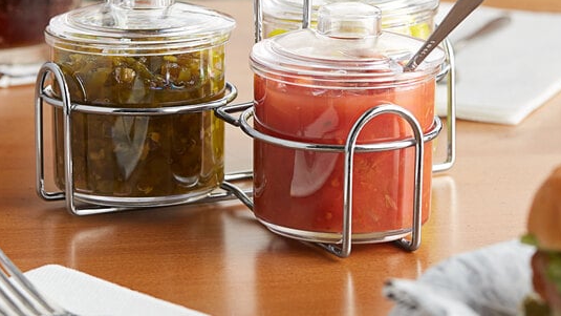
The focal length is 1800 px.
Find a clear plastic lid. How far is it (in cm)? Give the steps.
Location: (343, 51)
Opposite edges: (253, 51), (441, 51)
Apparent span = 441 - 253 = 188 px
True span ≈ 8.0 cm
Depth = focal length × true span / apparent span = 1800 × 8.0 / 188 = 76.6 cm
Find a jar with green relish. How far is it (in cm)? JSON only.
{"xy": [133, 80], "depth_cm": 79.1}
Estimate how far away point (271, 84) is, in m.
0.77
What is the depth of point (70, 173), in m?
0.80
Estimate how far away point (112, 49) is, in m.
0.79
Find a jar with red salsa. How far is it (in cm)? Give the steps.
Location: (328, 113)
Opposite edges: (332, 239), (347, 2)
Apparent span = √((347 - 332)² + (239 - 2)²) = 237 px
True span ≈ 10.0 cm
Depth = focal length × true span / apparent span = 1800 × 10.0 / 237 = 75.9 cm
